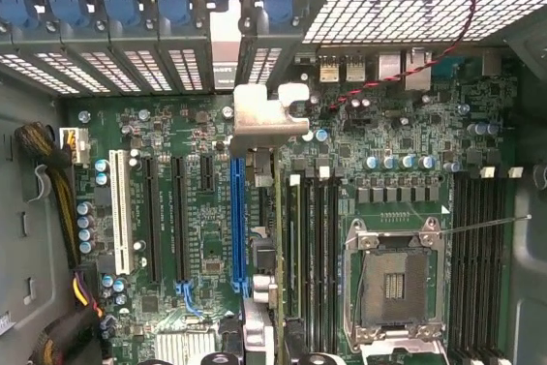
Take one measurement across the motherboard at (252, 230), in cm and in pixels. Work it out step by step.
Physical span ≈ 26.4 cm
Endpoints: (79, 227), (444, 235)
Apparent span = sqrt((444 - 79)^2 + (235 - 227)^2) = 365 px
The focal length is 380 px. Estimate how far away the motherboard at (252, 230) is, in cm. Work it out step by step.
Distance from the camera = focal length * physical span / apparent span = 380 * 26.4 / 365 = 27.5 cm
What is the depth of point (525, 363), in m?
0.279
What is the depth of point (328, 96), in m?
0.268
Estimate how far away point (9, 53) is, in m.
0.168
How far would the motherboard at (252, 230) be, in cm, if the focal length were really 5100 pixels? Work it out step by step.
Distance from the camera = focal length * physical span / apparent span = 5100 * 26.4 / 365 = 368.9 cm
